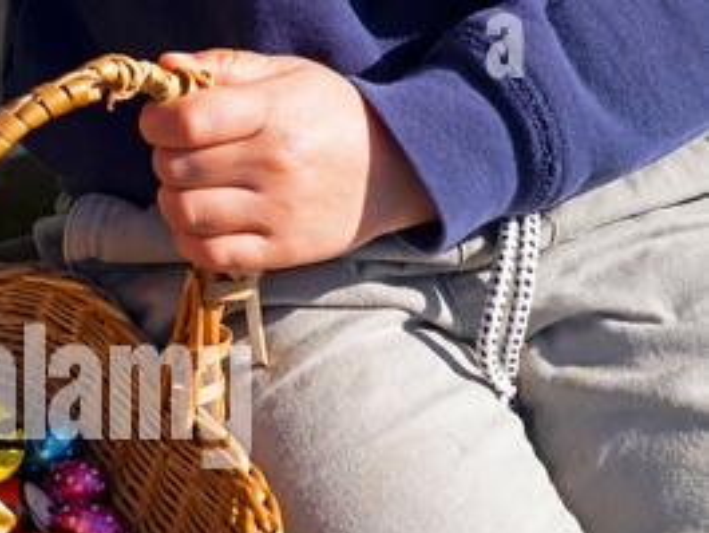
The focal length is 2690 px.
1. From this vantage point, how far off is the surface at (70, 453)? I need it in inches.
About 41.1 inches.
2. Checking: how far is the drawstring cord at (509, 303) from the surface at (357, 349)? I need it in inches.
About 2.3 inches, straight-line.
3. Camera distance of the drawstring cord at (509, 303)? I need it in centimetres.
98.0 centimetres or so.
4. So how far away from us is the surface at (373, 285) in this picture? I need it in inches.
The depth is 38.6 inches.
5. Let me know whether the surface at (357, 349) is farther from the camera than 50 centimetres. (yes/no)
Yes
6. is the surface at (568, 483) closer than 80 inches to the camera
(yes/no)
Yes
